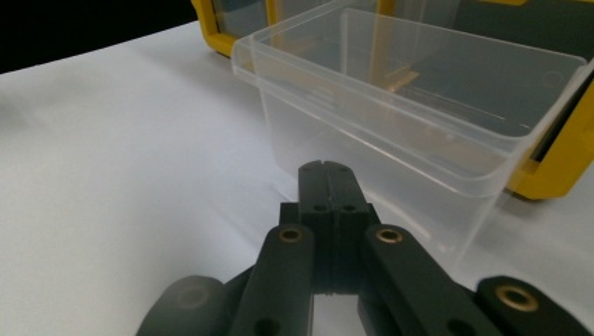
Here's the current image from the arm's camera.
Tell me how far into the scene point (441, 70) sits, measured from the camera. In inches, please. Around 7.5 in.
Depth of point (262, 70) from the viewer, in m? Around 0.131 m.
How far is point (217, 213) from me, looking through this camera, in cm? Around 19.3 cm.
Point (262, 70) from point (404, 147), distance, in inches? Around 2.7 in.
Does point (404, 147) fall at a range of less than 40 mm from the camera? No.
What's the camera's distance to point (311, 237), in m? Around 0.072 m.
